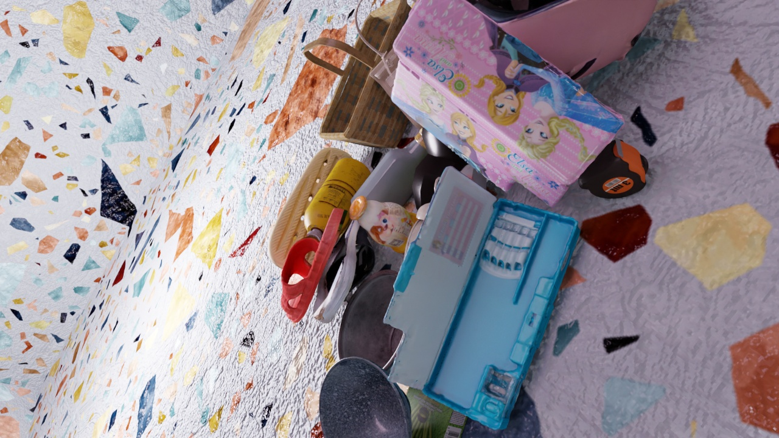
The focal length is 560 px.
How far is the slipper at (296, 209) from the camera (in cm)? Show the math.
Opposite edges: (336, 147), (271, 260)
Real span across the view: about 23.4 cm
Apparent span = sqrt((336 - 271)^2 + (260 - 147)^2) = 130 px
Distance from the camera = focal length * real span / apparent span = 560 * 23.4 / 130 = 100.8 cm
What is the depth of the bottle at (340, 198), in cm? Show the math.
Opposite edges: (348, 157), (310, 232)
Real span across the view: about 13.9 cm
Apparent span = sqrt((348 - 310)^2 + (232 - 157)^2) = 84 px
Distance from the camera = focal length * real span / apparent span = 560 * 13.9 / 84 = 92.7 cm
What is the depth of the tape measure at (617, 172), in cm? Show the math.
Opposite edges: (636, 149), (595, 195)
Real span across the view: about 6.1 cm
Apparent span = sqrt((636 - 595)^2 + (195 - 149)^2) = 62 px
Distance from the camera = focal length * real span / apparent span = 560 * 6.1 / 62 = 55.1 cm
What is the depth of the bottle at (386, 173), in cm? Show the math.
Opposite edges: (417, 140), (373, 200)
Real span across the view: about 11.2 cm
Apparent span = sqrt((417 - 373)^2 + (200 - 140)^2) = 74 px
Distance from the camera = focal length * real span / apparent span = 560 * 11.2 / 74 = 84.8 cm
